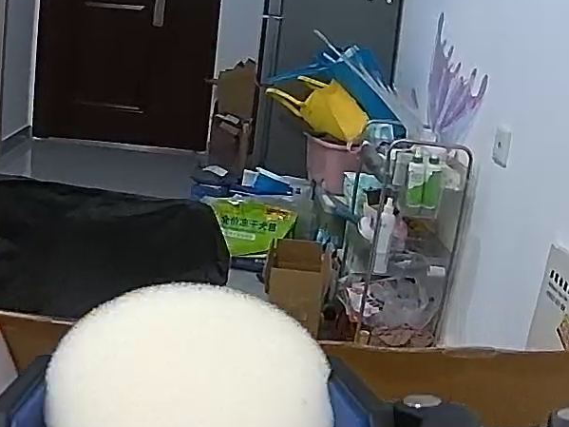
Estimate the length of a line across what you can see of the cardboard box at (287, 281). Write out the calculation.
Real size ≈ 19.2 cm
Endpoints: (264, 276), (328, 292)
Apparent size = √((328 - 264)² + (292 - 276)²) = 66 px
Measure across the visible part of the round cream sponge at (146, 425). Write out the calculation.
Real size ≈ 5.0 cm
Endpoints: (47, 425), (332, 425)
Apparent size = 332 - 47 = 285 px
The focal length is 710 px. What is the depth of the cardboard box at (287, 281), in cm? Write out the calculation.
Distance from the camera = focal length · real size / apparent size = 710 · 19.2 / 66 = 206.5 cm
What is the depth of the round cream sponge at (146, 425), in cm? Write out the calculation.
Distance from the camera = focal length · real size / apparent size = 710 · 5.0 / 285 = 12.5 cm
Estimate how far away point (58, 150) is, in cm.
453.6
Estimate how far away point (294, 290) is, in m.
2.04
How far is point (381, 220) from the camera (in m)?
1.92
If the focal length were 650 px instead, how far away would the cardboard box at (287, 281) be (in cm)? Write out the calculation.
Distance from the camera = focal length · real size / apparent size = 650 · 19.2 / 66 = 189.1 cm
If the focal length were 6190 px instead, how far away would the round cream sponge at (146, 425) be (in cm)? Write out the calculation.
Distance from the camera = focal length · real size / apparent size = 6190 · 5.0 / 285 = 108.6 cm
